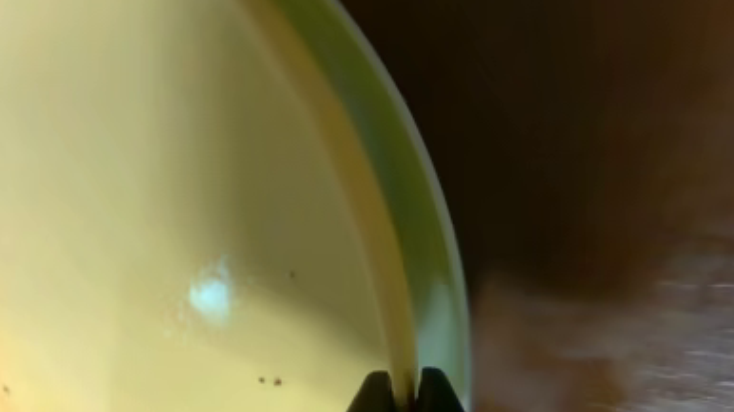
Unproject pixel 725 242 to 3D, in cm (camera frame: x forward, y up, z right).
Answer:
(10.2, -0.6, 6.2)

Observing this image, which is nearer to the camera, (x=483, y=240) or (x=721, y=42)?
(x=721, y=42)

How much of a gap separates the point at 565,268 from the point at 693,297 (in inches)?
0.89

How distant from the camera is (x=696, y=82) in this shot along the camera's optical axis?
0.099 metres

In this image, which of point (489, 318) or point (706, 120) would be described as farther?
point (489, 318)

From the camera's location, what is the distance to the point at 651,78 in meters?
0.102

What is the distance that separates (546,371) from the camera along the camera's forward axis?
121 millimetres

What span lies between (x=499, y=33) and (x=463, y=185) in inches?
1.17

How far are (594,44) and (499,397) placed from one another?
7.3 centimetres

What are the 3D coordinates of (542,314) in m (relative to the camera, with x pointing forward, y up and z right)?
(0.119, -0.021, 0.035)

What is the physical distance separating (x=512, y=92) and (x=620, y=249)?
0.115 feet

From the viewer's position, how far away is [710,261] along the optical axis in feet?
0.342

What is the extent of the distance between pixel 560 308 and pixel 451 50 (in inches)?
2.12

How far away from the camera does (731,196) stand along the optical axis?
10.0 centimetres

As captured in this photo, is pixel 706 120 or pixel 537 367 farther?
pixel 537 367

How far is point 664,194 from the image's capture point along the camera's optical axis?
0.105 m

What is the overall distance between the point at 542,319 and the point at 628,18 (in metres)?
0.058

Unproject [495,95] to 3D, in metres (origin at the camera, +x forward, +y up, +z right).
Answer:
(0.114, 0.021, 0.024)

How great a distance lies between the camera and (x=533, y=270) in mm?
118

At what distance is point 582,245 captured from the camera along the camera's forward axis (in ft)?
0.371

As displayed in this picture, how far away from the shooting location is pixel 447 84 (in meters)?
0.118
